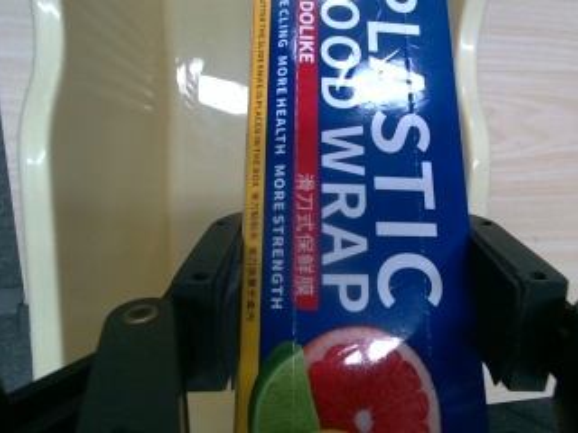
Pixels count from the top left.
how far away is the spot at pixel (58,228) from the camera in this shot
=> The depth is 14.0cm.
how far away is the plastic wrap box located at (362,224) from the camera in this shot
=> The depth is 8.8cm.
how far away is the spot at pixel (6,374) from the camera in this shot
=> The depth is 94.1cm.
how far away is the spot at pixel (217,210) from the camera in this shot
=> The depth is 29.2cm.
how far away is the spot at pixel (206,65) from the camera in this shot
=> The depth is 27.8cm.
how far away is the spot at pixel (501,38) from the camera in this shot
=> The depth is 29.4cm.
